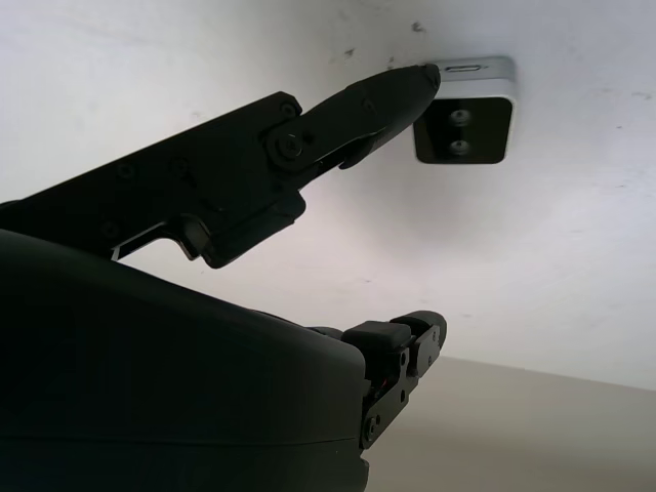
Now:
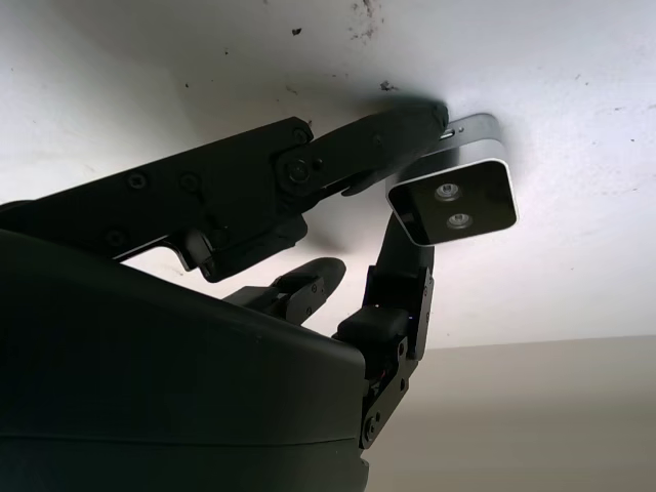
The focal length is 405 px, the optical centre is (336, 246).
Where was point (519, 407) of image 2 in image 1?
[493, 430]
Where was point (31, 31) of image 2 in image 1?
out of view
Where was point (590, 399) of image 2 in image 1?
[566, 439]
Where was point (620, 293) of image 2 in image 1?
[609, 320]
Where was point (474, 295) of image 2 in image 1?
[469, 287]
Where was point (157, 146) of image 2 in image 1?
[228, 48]
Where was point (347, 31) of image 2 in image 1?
out of view
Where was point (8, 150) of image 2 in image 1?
[115, 27]
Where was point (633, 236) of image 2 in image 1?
[621, 245]
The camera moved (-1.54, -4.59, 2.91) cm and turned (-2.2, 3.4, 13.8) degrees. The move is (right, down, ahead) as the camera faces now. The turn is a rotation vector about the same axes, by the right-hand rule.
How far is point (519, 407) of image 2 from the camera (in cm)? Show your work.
Match in image 1: (493, 430)
Lens distortion: small
Corrected for the turn = (493, 430) rotated by (2.2, -3.4, -13.8) degrees = (500, 370)
Shift in y = 370 − 407 = -37 px
Pixels from centre = 370 − 246 = 124 px
Depth = (focal length × move down − pixels from centre × move ahead) ÷ shift = (405 × (-4.59) − 124 × 2.91) ÷ (-37) = (-1858.95 − 360.84) ÷ (-37) = -2219.79 ÷ (-37) = 60.0 cm
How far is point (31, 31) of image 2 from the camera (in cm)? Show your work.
Match in image 1: out of view, so can't triangulate
Depth by eye ≈ 10.7 cm
